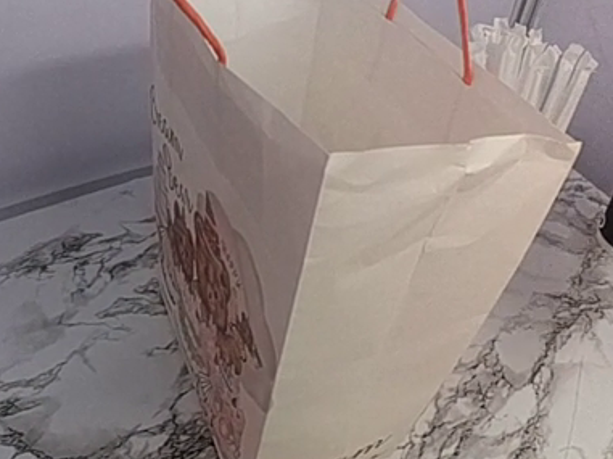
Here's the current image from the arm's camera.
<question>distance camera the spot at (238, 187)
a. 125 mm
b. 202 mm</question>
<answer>b</answer>
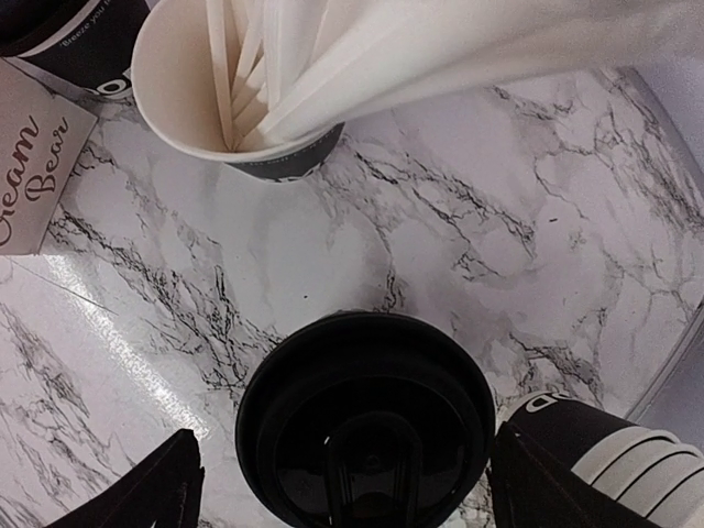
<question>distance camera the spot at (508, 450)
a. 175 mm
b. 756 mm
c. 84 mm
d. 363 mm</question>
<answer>c</answer>
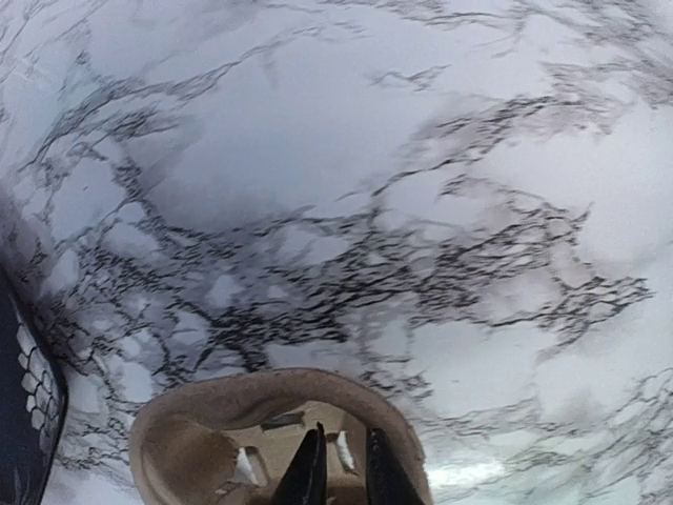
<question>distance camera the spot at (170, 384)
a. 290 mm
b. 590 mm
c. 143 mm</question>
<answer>c</answer>
